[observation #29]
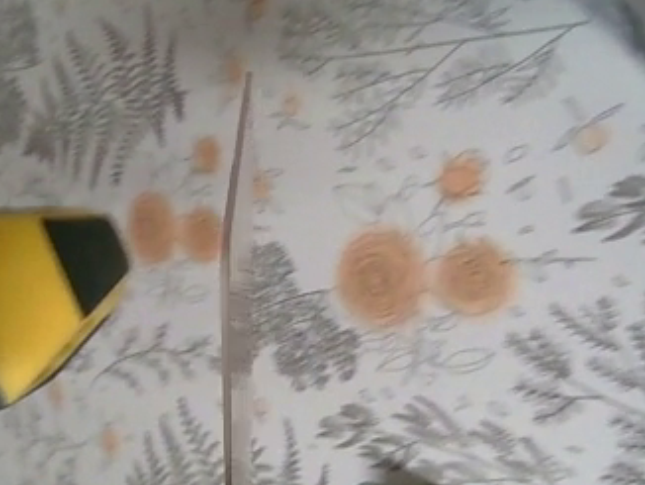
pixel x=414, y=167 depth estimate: 314 millimetres.
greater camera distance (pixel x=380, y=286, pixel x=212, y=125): Pixel x=212, y=125.
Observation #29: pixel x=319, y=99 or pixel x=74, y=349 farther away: Pixel x=319, y=99.
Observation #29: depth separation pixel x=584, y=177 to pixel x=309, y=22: 69 millimetres.
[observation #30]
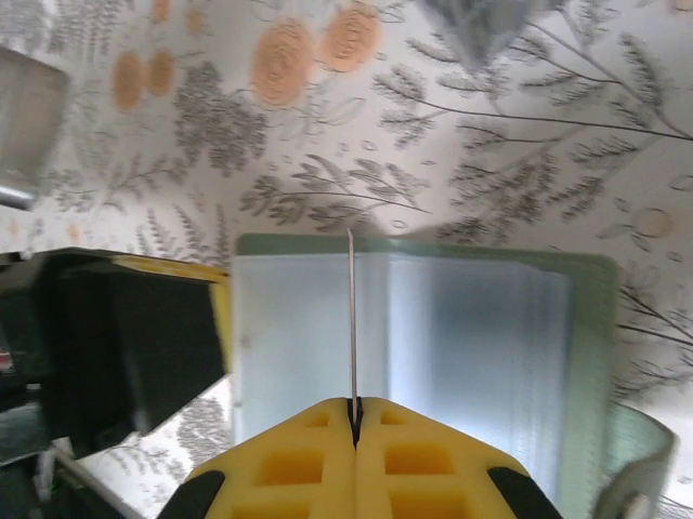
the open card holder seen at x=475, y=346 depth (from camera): 158 millimetres.
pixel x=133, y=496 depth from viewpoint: 326 millimetres.
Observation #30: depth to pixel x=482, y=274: 157 millimetres.
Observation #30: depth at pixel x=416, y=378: 171 millimetres.
